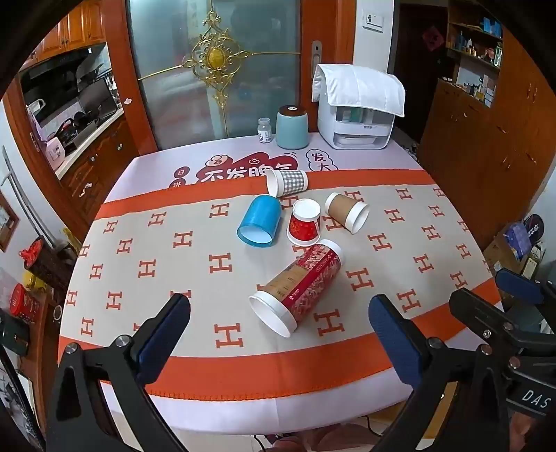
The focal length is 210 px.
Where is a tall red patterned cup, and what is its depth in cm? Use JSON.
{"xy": [282, 303], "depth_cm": 29.0}
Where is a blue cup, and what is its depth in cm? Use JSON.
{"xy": [257, 228], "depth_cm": 41.1}
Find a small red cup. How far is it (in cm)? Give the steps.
Pixel: (304, 228)
Edges: (303, 246), (304, 198)
Apparent size = sqrt((304 - 303)^2 + (246 - 198)^2) = 48 px
Real size: about 9.9 cm
Distance = focal length * real size / apparent size = 210 * 9.9 / 48 = 43.3 cm
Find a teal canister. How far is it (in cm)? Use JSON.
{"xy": [292, 123], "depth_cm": 62.2}
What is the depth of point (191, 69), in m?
0.559
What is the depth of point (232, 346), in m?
0.325
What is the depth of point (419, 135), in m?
2.258
